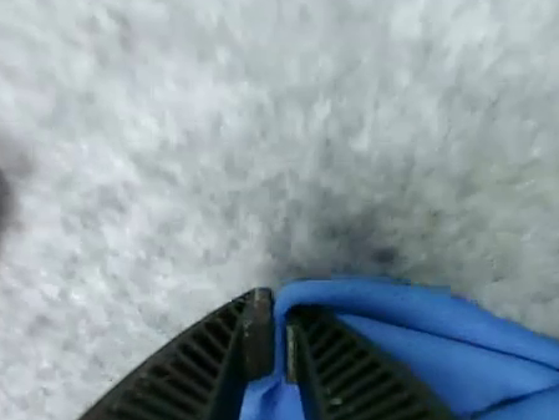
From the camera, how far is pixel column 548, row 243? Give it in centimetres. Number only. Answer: 11.3
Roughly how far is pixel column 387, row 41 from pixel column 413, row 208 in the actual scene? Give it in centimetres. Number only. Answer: 3.2
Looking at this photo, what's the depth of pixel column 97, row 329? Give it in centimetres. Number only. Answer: 12.9
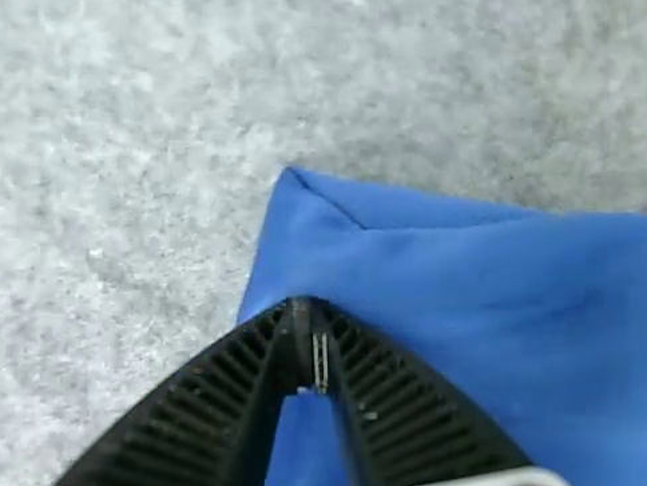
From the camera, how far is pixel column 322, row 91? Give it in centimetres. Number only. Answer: 13.7
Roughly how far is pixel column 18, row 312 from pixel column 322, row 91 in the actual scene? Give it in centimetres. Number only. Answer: 8.8
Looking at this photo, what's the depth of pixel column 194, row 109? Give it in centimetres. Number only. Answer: 13.6
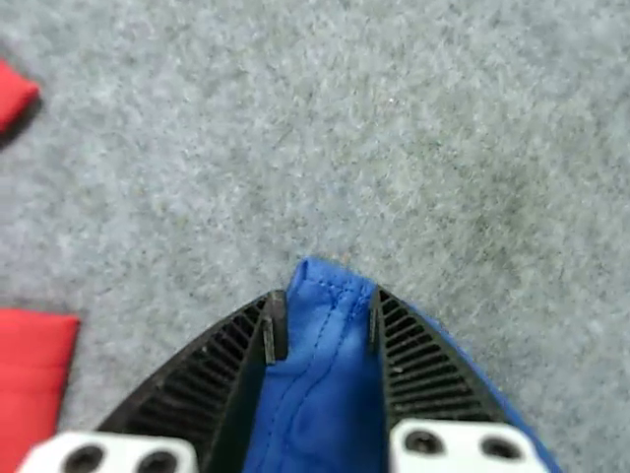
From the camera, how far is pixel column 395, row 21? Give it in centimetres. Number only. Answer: 12.9
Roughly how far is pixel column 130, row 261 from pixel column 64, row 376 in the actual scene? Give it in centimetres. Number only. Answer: 3.3
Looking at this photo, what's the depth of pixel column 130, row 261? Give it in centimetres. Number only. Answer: 11.9
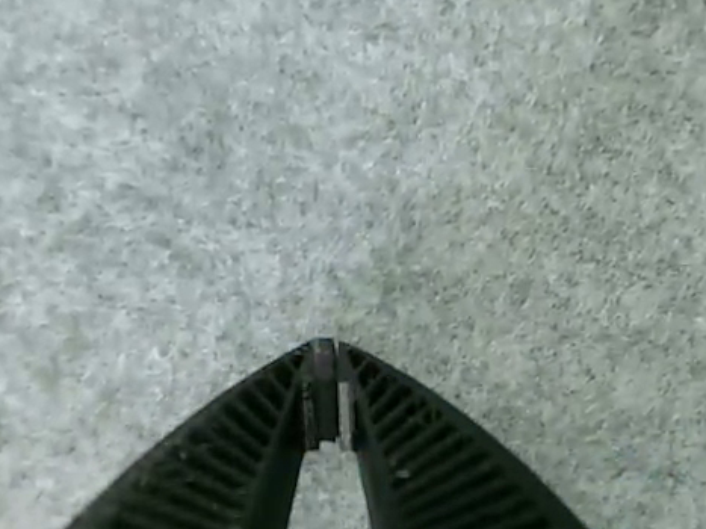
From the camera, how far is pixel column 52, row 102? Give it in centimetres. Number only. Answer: 12.7
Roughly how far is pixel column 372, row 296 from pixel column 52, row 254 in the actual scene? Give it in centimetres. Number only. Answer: 6.1
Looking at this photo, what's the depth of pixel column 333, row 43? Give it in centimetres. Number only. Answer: 13.1
